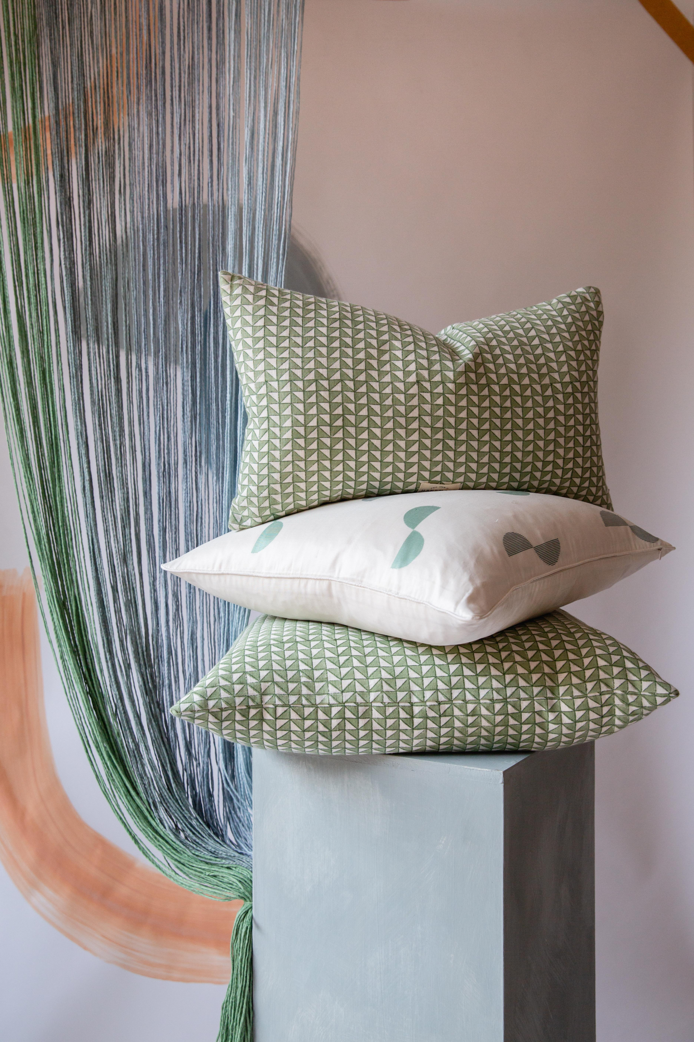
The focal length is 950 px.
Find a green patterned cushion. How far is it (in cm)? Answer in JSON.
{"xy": [421, 690], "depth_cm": 89.0}
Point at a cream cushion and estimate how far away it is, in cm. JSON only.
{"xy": [426, 562], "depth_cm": 86.4}
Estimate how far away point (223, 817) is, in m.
1.321
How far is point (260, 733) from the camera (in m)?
0.910
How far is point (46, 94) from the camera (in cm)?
120.5
